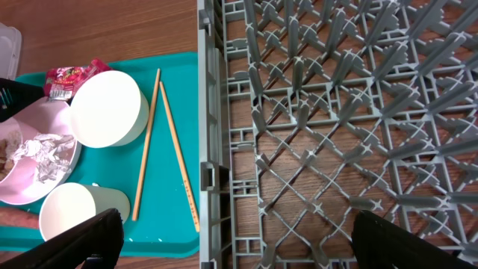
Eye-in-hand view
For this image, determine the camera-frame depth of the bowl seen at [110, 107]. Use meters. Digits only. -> 0.381
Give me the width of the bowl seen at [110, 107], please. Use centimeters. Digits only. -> 11.7
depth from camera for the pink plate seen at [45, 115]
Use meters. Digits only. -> 0.428
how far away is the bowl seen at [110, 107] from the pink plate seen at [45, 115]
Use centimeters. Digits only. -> 14.8
